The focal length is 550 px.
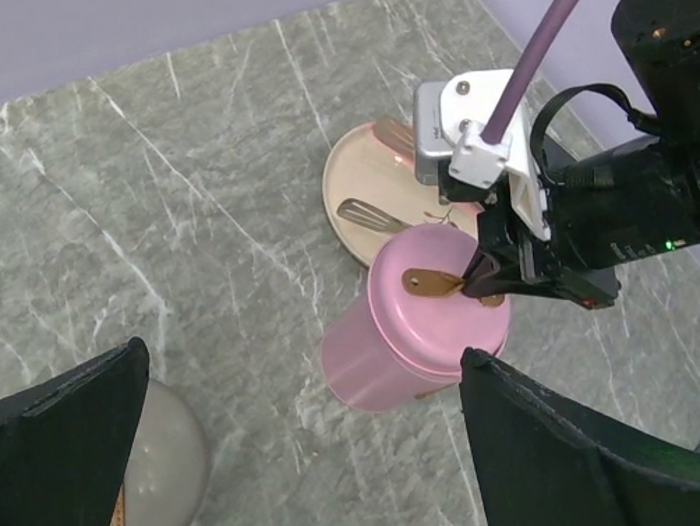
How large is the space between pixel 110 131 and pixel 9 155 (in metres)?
0.097

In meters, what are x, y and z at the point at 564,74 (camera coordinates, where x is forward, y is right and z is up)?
(0.829, 0.314, 0.276)

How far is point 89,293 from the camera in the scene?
475mm

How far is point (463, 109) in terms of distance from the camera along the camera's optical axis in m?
0.235

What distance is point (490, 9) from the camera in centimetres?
84.7

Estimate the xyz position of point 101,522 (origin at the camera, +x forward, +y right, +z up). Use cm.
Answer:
(11.5, -5.5, -5.7)

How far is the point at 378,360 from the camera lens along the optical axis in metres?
0.416

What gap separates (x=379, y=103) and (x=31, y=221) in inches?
16.33

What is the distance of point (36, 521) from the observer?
89mm

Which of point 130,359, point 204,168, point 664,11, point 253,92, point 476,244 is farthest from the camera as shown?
point 253,92

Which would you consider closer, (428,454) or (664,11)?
(664,11)

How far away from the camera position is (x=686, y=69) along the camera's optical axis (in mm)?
197

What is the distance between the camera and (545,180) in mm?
268

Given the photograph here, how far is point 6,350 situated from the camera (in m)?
0.433

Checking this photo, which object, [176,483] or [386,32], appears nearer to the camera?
[176,483]

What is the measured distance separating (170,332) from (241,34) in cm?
37.9

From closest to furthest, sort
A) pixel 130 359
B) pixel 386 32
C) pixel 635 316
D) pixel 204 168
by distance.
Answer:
pixel 130 359 → pixel 204 168 → pixel 635 316 → pixel 386 32

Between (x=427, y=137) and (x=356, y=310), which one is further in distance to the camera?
(x=356, y=310)

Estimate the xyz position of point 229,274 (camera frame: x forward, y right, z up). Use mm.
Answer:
(527, -118, -11)

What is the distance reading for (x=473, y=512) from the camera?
0.509 m

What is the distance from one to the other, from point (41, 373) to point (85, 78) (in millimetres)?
312

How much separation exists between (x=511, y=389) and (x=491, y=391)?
12mm

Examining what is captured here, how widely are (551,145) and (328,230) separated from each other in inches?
12.71
